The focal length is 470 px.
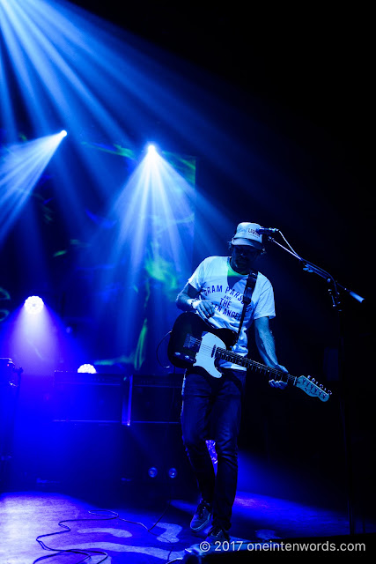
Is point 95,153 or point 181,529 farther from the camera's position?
point 95,153

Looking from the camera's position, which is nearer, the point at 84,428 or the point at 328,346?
the point at 84,428

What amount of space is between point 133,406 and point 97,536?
188 cm

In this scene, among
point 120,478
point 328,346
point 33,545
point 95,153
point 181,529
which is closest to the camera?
point 33,545

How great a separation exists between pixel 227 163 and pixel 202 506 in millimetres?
5452

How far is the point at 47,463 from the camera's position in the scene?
16.8ft

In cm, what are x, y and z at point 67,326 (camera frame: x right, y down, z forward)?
(-188, 69, 732)

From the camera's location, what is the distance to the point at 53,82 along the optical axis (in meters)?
6.77

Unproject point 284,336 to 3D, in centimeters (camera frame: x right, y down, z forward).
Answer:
(140, 78, 682)

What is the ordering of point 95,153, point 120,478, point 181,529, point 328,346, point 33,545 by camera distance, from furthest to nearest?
point 95,153, point 328,346, point 120,478, point 181,529, point 33,545

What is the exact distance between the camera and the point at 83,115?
23.9ft

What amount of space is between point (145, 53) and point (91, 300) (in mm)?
3659

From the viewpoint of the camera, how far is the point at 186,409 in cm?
349

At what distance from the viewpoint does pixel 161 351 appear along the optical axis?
293 inches

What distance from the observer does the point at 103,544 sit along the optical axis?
10.3 feet

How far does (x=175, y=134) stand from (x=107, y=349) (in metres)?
3.59

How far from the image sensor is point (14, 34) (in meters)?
6.29

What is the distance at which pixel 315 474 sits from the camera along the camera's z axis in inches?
226

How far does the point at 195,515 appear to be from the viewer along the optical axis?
138 inches

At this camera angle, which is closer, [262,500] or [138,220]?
[262,500]

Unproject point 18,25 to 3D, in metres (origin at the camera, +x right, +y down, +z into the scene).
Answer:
(-2.24, -3.39, 6.23)

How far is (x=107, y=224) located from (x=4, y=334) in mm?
2310

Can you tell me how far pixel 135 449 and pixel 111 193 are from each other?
4.25 metres
